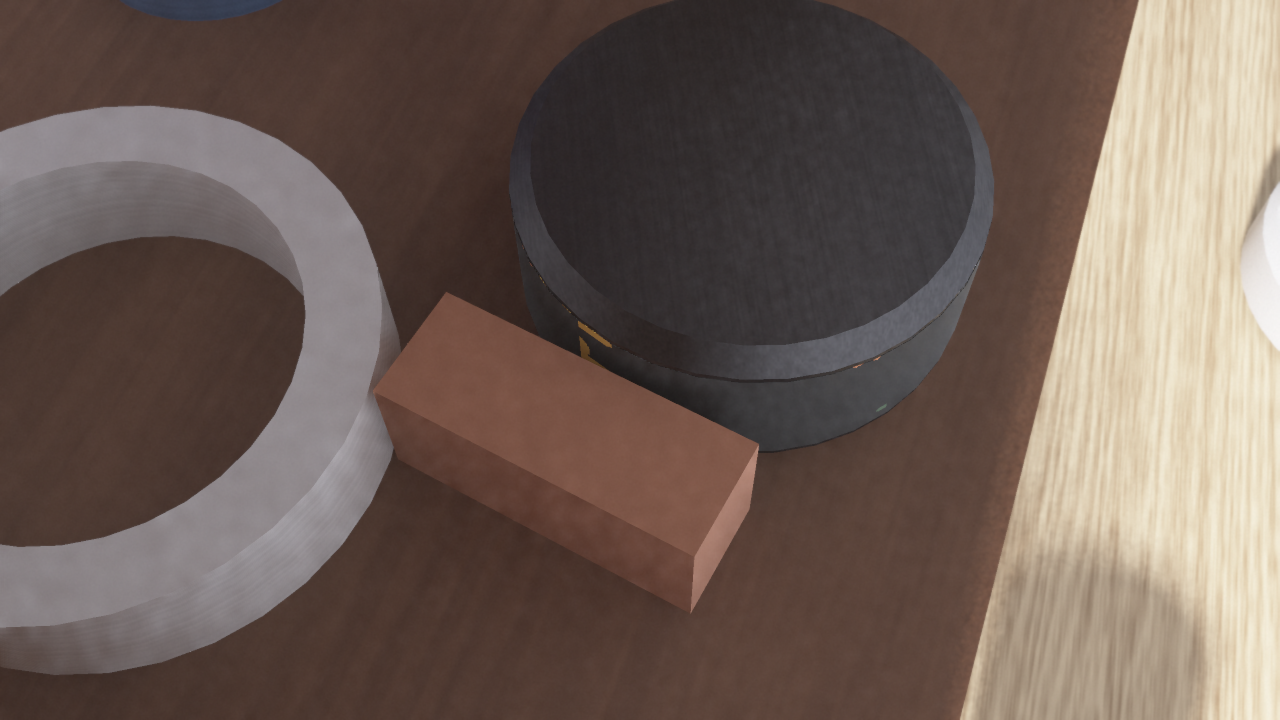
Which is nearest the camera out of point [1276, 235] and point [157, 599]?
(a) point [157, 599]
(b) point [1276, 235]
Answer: a
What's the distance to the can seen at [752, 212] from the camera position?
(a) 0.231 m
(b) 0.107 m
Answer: a
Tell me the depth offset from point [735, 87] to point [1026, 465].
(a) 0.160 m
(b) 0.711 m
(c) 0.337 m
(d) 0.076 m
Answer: c
